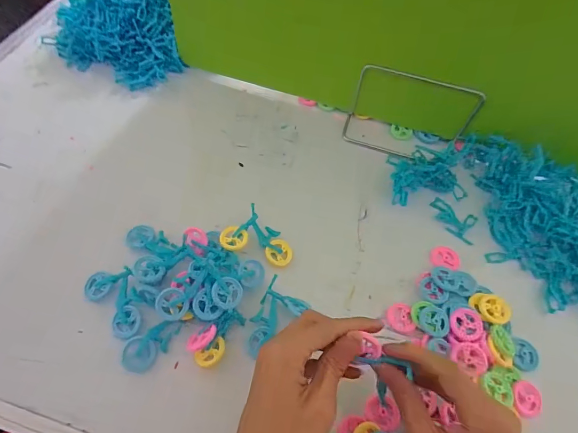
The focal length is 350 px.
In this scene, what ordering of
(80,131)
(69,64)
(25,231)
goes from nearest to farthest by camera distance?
(25,231), (80,131), (69,64)

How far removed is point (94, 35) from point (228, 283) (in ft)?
1.399

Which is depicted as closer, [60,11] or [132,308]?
[132,308]

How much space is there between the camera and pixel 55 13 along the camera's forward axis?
1.776 ft

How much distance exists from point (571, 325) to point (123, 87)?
1.988ft

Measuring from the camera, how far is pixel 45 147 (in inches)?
16.79

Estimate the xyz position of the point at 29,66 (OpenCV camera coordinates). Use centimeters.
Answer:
(-37.9, -21.9, 49.4)

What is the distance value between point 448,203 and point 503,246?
75mm

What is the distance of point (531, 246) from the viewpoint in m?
0.416

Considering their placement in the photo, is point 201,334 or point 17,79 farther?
point 17,79

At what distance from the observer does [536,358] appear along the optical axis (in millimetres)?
355

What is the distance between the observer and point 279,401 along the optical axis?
0.232 metres

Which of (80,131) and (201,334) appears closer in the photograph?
(201,334)

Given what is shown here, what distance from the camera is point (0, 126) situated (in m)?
0.442

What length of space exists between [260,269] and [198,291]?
0.216 ft

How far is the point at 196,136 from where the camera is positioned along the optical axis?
0.454 meters

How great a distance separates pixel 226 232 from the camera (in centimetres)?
37.2

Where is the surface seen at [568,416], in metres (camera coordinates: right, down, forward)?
(0.254, 0.182, 0.338)

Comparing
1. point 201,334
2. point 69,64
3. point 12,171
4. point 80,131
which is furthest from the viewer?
point 69,64

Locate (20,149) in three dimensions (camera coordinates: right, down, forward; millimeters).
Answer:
(-338, -84, 425)

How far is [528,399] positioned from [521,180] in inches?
9.53

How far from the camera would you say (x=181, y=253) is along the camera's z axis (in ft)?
1.161

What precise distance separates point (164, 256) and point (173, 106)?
0.772 ft
